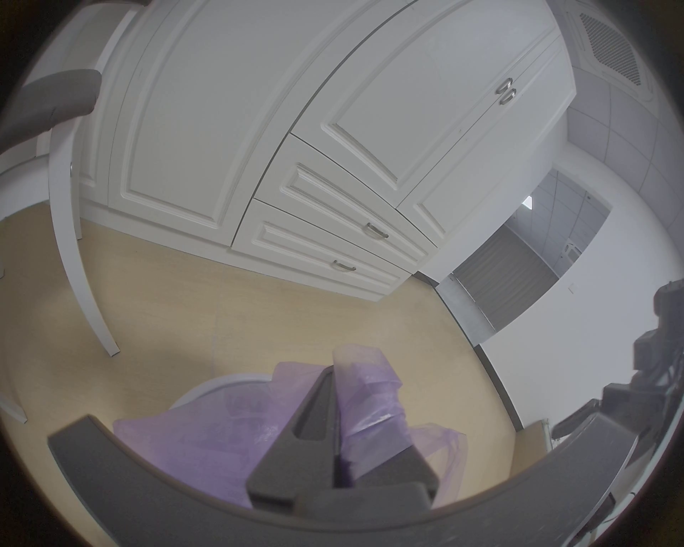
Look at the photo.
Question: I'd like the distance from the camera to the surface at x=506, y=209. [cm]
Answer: 163.1 cm

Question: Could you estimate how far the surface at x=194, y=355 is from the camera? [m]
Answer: 0.325 m

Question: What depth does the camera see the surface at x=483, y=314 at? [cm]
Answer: 469.2 cm

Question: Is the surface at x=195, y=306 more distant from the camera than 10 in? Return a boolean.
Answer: true

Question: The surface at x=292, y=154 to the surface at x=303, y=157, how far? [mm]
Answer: 26 mm

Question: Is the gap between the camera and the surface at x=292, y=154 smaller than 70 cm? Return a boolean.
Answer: true

